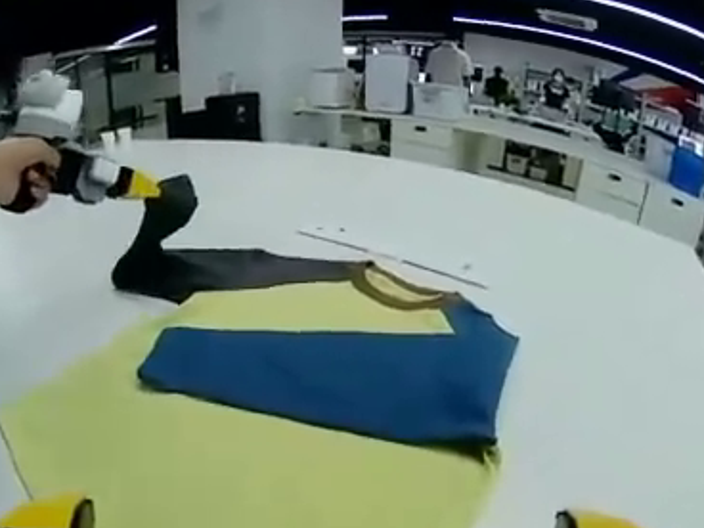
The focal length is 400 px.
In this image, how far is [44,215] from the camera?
75.9 centimetres

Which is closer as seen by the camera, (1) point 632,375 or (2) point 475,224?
(1) point 632,375

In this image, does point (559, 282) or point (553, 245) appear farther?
point (553, 245)

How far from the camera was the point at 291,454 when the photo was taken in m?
0.257

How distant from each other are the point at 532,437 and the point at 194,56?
3.401m

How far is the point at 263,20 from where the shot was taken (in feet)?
8.069

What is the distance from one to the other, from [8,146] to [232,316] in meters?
0.286

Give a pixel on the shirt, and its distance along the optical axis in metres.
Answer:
(263, 481), 0.235 metres

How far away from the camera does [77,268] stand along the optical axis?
0.509 meters

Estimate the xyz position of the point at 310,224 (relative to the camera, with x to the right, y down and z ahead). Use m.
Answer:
(-0.066, -0.064, 0.651)

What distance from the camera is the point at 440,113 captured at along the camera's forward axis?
7.572 feet

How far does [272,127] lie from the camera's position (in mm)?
2795

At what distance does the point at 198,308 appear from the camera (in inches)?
16.26

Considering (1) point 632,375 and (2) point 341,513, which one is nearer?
(2) point 341,513

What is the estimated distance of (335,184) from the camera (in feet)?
2.835

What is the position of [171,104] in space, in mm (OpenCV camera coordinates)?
(-1603, -1527, 3236)

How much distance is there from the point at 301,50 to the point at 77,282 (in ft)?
9.558

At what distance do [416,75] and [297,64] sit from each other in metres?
0.972
